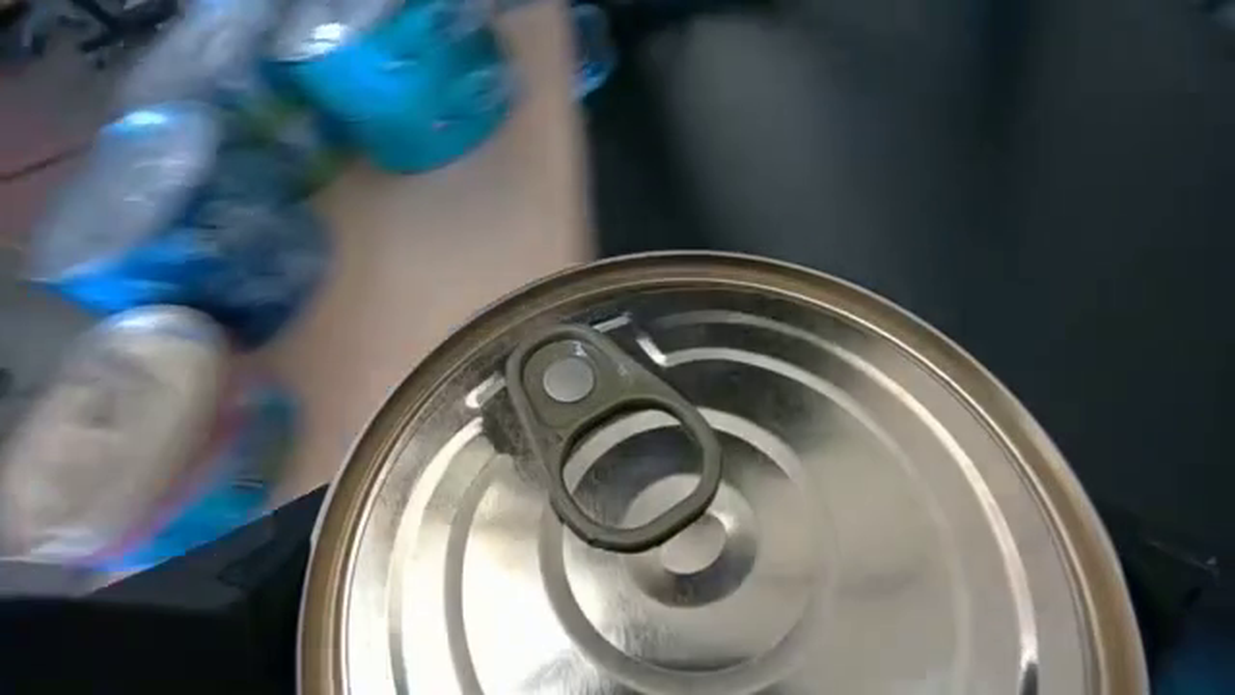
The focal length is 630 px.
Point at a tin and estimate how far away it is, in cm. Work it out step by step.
Position in the image: (714, 491)
Opposite edges: (338, 474), (1073, 474)
Apparent span = 1073 - 338 = 735 px
Physical span ~ 8.6 cm
Distance from the camera = focal length * physical span / apparent span = 630 * 8.6 / 735 = 7.4 cm
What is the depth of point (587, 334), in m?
0.083
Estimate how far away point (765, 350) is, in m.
0.087
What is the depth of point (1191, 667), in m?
0.056
